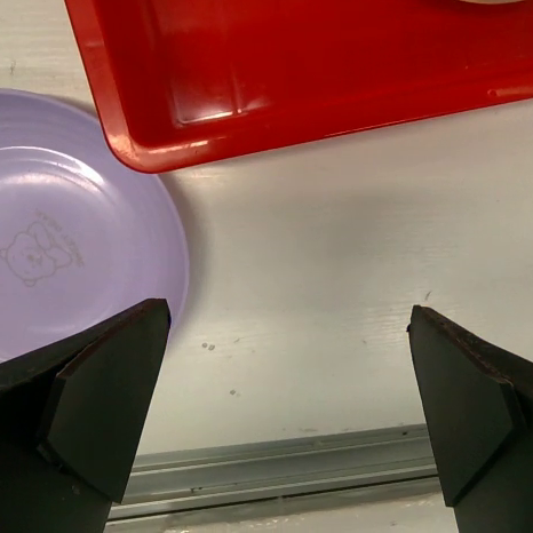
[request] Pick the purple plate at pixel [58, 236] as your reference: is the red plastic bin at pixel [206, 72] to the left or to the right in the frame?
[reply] right
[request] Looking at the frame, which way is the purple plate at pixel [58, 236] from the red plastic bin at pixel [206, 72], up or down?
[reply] down
